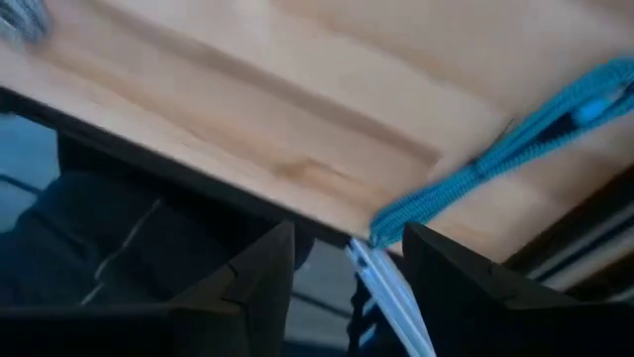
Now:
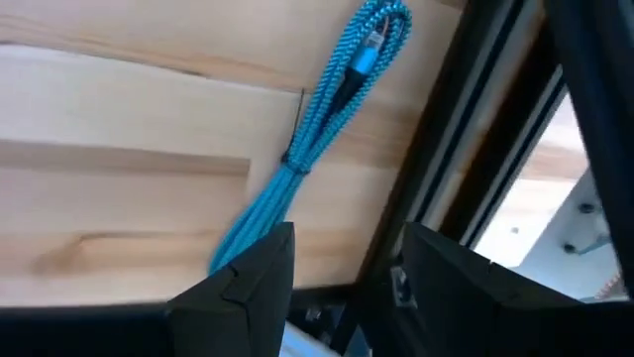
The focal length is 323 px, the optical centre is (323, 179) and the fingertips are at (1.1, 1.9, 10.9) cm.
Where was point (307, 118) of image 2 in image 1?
[510, 138]
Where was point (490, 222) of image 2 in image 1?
out of view
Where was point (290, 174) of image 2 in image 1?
[474, 176]
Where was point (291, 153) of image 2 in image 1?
[482, 160]
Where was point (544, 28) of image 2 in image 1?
out of view
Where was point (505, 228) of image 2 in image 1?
out of view
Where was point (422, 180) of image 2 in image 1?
[594, 227]
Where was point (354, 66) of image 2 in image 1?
[578, 110]
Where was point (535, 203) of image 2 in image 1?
out of view
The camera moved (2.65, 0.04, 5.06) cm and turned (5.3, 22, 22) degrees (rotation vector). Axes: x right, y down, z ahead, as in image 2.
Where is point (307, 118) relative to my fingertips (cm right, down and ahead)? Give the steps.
In image 1: (510, 138)
Lens distortion: small
Corrected for the turn = (510, 138) rotated by (-5.3, -22, -22) degrees = (351, 134)
Parallax in x = 351 - 307 = 44 px
Pixels from centre = 351 - 323 = 28 px
Depth = (focal length × move right - pixels from centre × move ahead) / parallax = (323 × 2.65 - 28 × 5.06) / 44 = (855.95 - 141.68) / 44 = 714.27 / 44 = 16.2 cm
Right of the camera = (x - centre x) × depth / focal length = (307 - 323) × 16.2 / 323 = -0.8 cm
Down from the camera = (y - centre y) × depth / focal length = (118 - 179) × 16.2 / 323 = -3.1 cm
Offset = (right, down, depth) - fingertips = (-0.8, -3.1, 16.2) - (1.1, 1.9, 10.9) = (-1.9, -5.0, 5.3) cm
Is that point where the fingertips would close? no
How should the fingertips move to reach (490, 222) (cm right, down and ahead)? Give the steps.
In image 1: out of view, so can't triangulate
Depth ≈ 22.2 cm
Right of the camera = (x - centre x) × depth / focal length = (490 - 323) × 22.2 / 323 = 11.5 cm
Down from the camera = (y - centre y) × depth / focal length = (222 - 179) × 22.2 / 323 = 3.0 cm
Offset = (right, down, depth) - fingertips = (11.5, 3.0, 22.2) - (1.1, 1.9, 10.9) = (10.4, 1.1, 11.3) cm
Is that point where the fingertips would close? no
